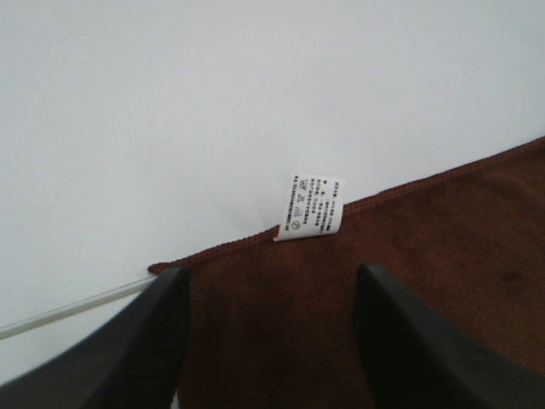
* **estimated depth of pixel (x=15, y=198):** 21.9 centimeters
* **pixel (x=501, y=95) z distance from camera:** 26.0 centimeters
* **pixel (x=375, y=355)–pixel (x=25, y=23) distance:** 34.3 centimeters
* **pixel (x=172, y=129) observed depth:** 24.8 centimeters
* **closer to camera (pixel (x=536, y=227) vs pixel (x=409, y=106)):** pixel (x=536, y=227)
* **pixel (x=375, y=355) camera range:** 10.3 centimeters
